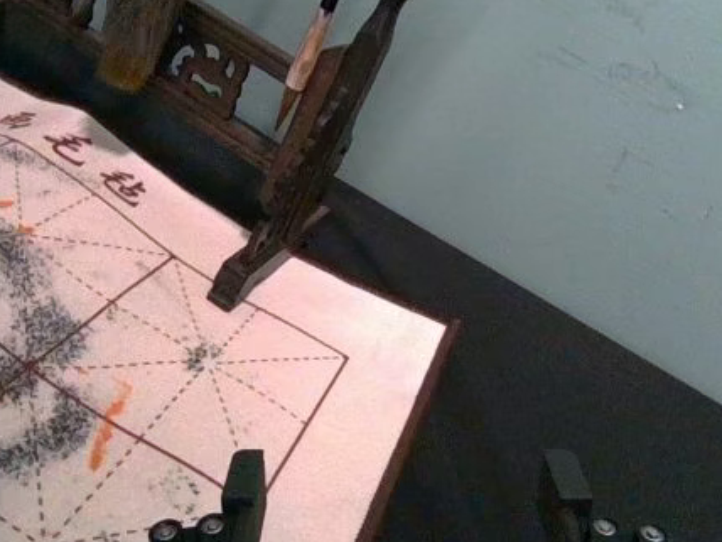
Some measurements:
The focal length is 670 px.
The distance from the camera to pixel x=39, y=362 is 10 inches.
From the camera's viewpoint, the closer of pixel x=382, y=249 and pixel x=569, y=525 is pixel x=569, y=525.
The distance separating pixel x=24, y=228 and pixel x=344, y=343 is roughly 6 inches.
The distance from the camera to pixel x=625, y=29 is 15 inches.
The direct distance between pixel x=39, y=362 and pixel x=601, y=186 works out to 13 inches.
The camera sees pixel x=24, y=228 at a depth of 12 inches.
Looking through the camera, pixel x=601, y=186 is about 16 inches away.
